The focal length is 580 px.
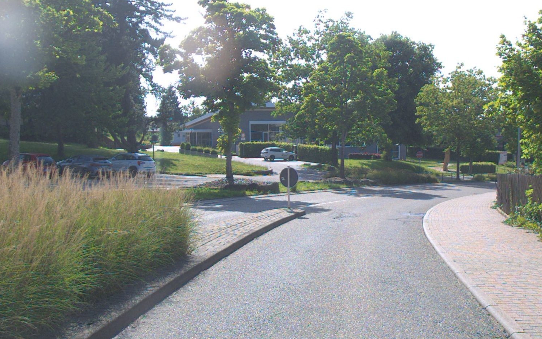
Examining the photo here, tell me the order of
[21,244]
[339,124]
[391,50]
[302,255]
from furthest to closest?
[391,50] > [339,124] > [302,255] > [21,244]

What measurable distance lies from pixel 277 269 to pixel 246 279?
871 millimetres

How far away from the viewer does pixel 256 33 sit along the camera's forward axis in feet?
99.1

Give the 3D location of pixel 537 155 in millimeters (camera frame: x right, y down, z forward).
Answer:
(6048, -295, 12941)

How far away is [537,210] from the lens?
43.6 ft

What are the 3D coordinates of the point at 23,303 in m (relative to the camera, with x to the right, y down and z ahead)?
(-1.63, 0.84, 3.94)

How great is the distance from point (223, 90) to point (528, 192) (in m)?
17.3

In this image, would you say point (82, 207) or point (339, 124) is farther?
point (339, 124)

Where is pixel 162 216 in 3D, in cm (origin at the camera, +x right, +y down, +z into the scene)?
(-139, 57, 752)

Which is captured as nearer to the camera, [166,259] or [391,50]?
[166,259]

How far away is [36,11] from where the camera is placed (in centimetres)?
1427

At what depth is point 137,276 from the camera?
6.50 m

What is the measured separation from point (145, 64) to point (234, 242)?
45.0 metres

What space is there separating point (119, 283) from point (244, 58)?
22.3m

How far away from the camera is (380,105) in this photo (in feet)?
128

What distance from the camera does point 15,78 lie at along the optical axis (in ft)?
48.1

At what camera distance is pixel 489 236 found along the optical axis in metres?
12.3

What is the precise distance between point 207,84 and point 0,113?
18365 mm

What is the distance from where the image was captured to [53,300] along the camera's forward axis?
14.1 ft

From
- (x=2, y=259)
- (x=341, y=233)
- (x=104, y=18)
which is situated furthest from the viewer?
(x=104, y=18)

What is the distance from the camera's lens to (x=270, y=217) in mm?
14888

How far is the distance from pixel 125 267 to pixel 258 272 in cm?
249

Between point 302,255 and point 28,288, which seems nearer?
point 28,288
